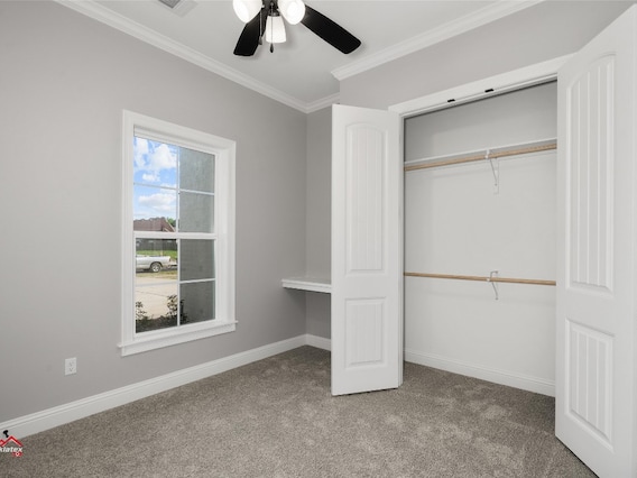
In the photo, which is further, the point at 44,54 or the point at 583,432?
the point at 44,54

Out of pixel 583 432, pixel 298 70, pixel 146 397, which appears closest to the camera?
pixel 583 432

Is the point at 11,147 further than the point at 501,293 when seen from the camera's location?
No

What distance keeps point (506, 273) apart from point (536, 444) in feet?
4.43

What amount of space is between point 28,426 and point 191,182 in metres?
2.09

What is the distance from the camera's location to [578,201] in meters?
1.99

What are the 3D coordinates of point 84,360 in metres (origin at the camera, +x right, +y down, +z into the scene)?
(-1.63, 0.85, 2.51)

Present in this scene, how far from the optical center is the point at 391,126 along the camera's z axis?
9.69 ft

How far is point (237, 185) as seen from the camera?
3.54 m

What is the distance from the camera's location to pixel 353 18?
2669 millimetres

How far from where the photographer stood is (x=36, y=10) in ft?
7.56

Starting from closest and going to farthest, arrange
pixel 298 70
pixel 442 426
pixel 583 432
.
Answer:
pixel 583 432, pixel 442 426, pixel 298 70

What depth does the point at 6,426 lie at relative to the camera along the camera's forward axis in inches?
85.6

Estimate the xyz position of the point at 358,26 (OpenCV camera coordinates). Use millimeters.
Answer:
(307, -1639, 2756)

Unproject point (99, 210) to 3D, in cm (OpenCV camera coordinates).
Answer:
(-158, -21, 259)

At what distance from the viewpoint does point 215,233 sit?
3.46m

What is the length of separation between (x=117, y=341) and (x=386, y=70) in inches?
123

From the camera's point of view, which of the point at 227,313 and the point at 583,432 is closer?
the point at 583,432

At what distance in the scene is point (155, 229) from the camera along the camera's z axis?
304cm

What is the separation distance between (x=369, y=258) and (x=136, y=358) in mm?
1988

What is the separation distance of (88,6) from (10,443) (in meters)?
2.86

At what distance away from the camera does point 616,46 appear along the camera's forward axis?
171cm

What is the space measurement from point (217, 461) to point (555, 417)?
208 centimetres
